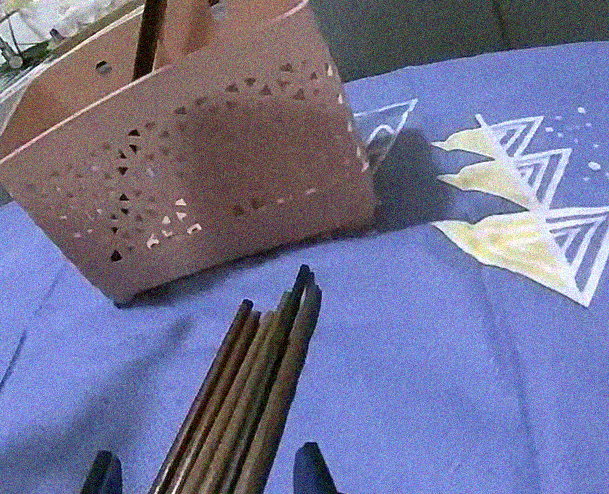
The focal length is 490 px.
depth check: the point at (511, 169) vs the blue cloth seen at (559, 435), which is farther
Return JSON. {"result": "point at (511, 169)"}
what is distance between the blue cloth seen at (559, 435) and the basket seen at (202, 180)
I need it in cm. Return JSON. {"result_cm": 16.7}
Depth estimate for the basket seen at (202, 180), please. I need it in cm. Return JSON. {"result_cm": 20.7}
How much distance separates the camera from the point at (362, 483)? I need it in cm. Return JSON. {"result_cm": 13.7}
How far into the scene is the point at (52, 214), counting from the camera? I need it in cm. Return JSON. {"result_cm": 21.1}
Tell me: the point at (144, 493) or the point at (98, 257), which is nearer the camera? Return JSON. {"result": "point at (144, 493)"}
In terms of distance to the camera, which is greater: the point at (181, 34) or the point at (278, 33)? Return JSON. {"result": "point at (181, 34)"}
